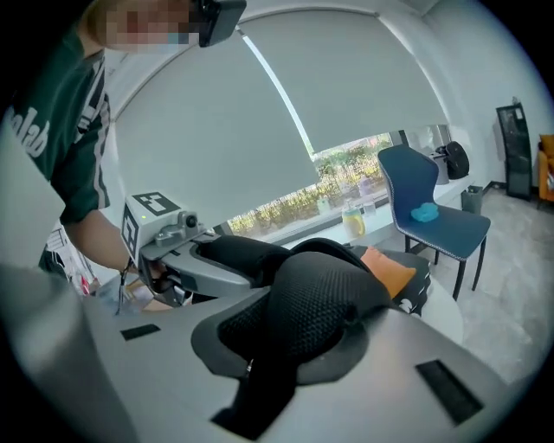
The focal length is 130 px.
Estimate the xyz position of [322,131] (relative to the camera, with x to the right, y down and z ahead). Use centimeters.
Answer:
(29.2, -62.3, 77.8)

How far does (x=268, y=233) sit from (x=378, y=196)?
1.08 meters

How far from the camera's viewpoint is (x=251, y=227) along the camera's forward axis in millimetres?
1164

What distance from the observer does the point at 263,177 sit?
2.856ft

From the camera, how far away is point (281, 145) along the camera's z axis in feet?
2.66

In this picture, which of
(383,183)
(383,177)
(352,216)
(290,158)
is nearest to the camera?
(383,177)

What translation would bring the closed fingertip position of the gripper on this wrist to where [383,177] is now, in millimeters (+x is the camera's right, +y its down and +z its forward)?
(556, -286, 460)

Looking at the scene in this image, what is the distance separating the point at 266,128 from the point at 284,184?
416mm

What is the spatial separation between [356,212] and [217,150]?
1015mm

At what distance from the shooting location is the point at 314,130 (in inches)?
30.61

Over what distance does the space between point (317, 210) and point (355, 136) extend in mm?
663

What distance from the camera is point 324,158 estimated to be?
95.4 cm

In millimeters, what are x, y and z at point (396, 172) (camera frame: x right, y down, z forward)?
(607, -256, 522)

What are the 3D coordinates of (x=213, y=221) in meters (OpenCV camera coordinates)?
(-0.523, 0.002, 0.956)

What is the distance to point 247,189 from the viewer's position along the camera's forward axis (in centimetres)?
89.1

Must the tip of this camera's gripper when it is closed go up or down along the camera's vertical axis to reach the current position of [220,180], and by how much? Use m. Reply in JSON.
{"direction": "up", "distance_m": 0.354}

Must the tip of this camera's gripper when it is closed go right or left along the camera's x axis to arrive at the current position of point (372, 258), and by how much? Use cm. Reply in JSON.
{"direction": "right", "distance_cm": 36.7}

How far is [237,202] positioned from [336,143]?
2.705 feet

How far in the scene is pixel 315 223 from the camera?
1.09 m

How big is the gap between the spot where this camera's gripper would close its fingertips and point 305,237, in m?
0.97

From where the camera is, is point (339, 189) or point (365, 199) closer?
point (365, 199)

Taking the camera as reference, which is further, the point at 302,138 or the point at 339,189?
the point at 339,189

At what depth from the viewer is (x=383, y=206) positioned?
956 millimetres

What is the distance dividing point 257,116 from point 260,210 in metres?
0.73

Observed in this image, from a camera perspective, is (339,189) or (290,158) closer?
(290,158)

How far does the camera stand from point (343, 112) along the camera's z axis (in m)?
0.73

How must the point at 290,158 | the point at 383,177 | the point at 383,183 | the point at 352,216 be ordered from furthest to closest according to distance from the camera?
the point at 383,183, the point at 290,158, the point at 352,216, the point at 383,177
